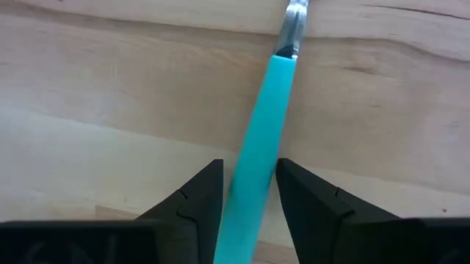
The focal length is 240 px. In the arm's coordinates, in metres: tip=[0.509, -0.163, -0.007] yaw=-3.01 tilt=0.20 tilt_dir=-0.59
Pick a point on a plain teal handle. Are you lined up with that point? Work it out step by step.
Plain teal handle: pixel (242, 216)
Going straight down, the gripper lands at: (256, 172)
Error right in the image ≈ -0.005 m
Error up in the image ≈ -0.012 m
Image right, in the arm's axes = (cos(yaw), sin(yaw)) = (cos(-3.01), sin(-3.01)) = (-0.991, -0.131)
Image up, in the arm's axes = (-sin(yaw), cos(yaw)) = (0.131, -0.991)
Move = error right * image right + error up * image up = -0.005 * (-0.991, -0.131) + (-0.012) * (0.131, -0.991) = (0.003, 0.013) m
Target = tip + move = (0.509, -0.163) + (0.003, 0.013) = (0.512, -0.150) m
Distance to move = sqrt(0.003^2 + 0.013^2) = 0.013 m
Lined up (within 0.02 m)? 0.013 < 0.02, so yes
